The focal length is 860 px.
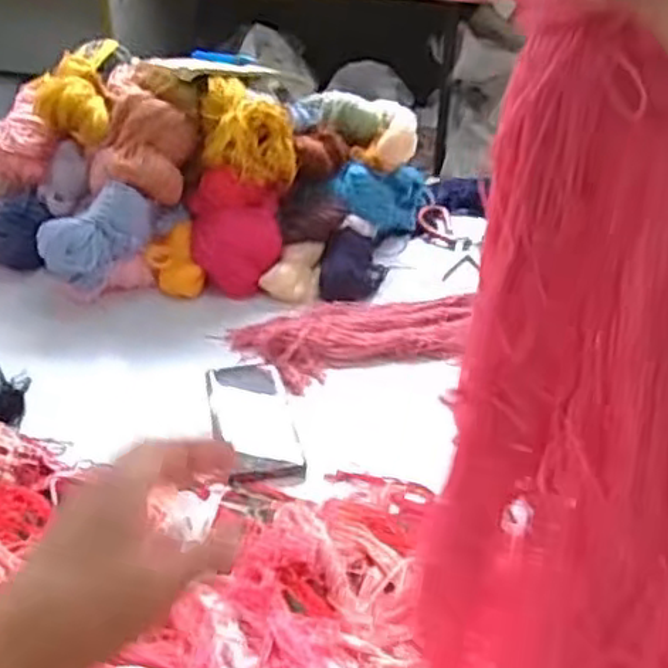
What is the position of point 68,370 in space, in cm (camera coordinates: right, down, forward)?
(-28.3, 3.9, 89.3)

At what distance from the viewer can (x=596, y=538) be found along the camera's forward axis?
0.344m

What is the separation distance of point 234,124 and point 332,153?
156 millimetres

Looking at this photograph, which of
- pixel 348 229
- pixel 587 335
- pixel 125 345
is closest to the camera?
pixel 587 335

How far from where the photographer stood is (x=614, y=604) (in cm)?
35.1

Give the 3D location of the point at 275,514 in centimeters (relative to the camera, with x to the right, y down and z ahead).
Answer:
(-4.6, 13.9, 67.3)

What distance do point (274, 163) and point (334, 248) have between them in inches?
5.08

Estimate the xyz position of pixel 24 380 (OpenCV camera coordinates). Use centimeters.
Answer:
(-32.4, 4.9, 87.4)

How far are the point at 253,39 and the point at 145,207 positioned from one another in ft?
6.112

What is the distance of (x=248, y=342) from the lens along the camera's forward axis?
937 mm

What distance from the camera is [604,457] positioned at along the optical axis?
0.332 metres

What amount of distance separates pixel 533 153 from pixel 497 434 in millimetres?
119

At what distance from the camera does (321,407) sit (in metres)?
0.857

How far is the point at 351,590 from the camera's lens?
2.031 ft

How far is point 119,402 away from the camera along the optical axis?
84.6 cm

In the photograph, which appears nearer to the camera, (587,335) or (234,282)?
(587,335)

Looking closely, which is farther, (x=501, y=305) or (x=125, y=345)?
(x=125, y=345)

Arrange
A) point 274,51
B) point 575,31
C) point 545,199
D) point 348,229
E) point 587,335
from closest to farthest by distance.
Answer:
point 575,31 → point 545,199 → point 587,335 → point 348,229 → point 274,51

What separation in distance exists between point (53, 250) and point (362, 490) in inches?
18.60

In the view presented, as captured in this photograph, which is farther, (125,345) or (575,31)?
(125,345)

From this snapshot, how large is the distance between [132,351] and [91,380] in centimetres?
7.6

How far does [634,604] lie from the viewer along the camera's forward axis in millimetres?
348

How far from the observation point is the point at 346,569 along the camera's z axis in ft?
2.062
